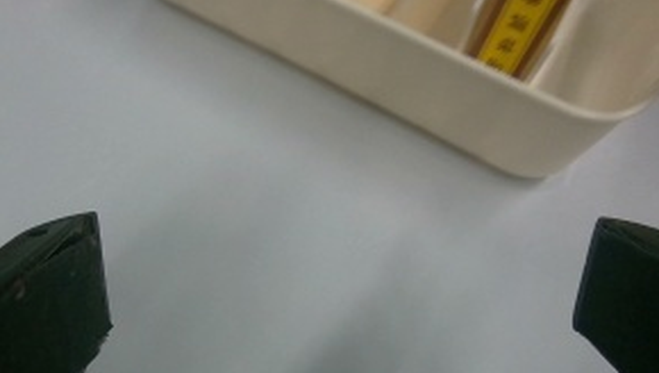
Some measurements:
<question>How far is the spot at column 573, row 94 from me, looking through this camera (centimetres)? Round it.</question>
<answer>approximately 24 centimetres</answer>
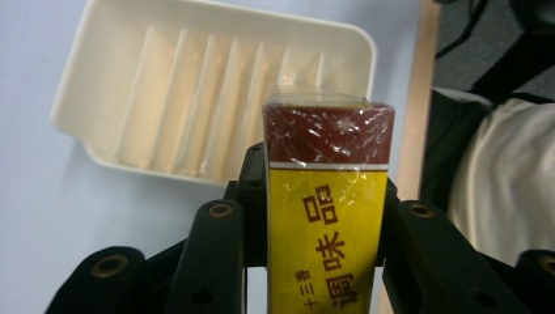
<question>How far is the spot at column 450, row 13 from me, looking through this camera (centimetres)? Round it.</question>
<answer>approximately 104 centimetres</answer>
